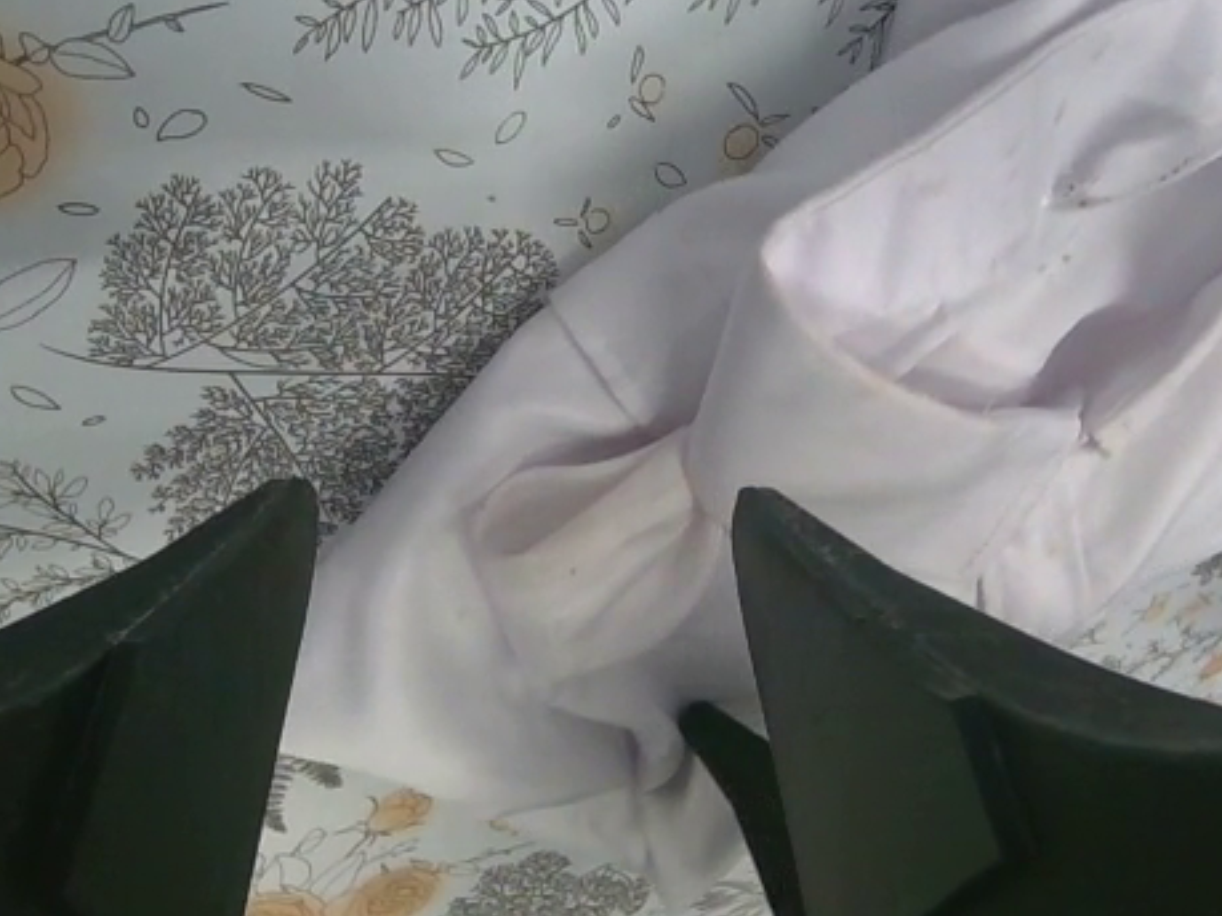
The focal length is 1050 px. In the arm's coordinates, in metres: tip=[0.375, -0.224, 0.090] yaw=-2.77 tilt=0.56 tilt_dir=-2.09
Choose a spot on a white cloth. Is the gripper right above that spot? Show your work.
White cloth: pixel (1005, 318)
Where the gripper would land: (367, 305)
Error right in the image ≈ 0.115 m
Error up in the image ≈ -0.003 m
Image right, in the arm's axes = (cos(yaw), sin(yaw)) = (cos(-2.77), sin(-2.77)) = (-0.932, -0.363)
Image up, in the arm's axes = (-sin(yaw), cos(yaw)) = (0.363, -0.932)
Move = error right · image right + error up · image up = 0.115 · (-0.932, -0.363) + (-0.003) · (0.363, -0.932) = (-0.108, -0.039) m
Goal = tip + move = (0.375, -0.224) + (-0.108, -0.039) = (0.267, -0.263) m
Length of the move = √((-0.108)² + (-0.039)²) = 0.115 m
Lined up (within 0.02 m)? 0.115 ≥ 0.02, so no
